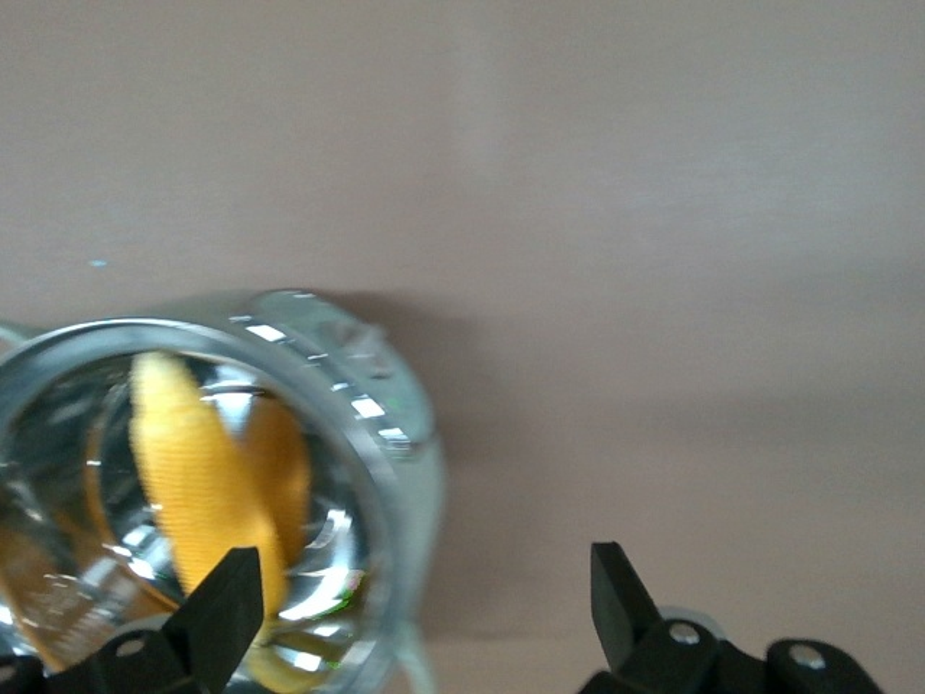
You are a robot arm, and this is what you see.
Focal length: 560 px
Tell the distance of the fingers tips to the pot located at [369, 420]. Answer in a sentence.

The distance separating the pot located at [369, 420] from the fingertips is 3.9 in.

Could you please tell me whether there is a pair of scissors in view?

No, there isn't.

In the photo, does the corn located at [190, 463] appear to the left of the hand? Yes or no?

Yes

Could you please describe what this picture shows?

A shiny metal pot with a yellow corn-like object inside sits on a plain beige-grey surface, with two black gripper fingers at the bottom edge.

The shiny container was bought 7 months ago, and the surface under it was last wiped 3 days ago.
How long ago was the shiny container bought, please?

7 months ago.

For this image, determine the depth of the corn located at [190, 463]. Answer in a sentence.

The corn located at [190, 463] is at a depth of 10.0 in.

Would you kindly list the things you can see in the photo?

A metal pot, a yellow corn-like object and two black gripper fingers are in view on a plain surface.

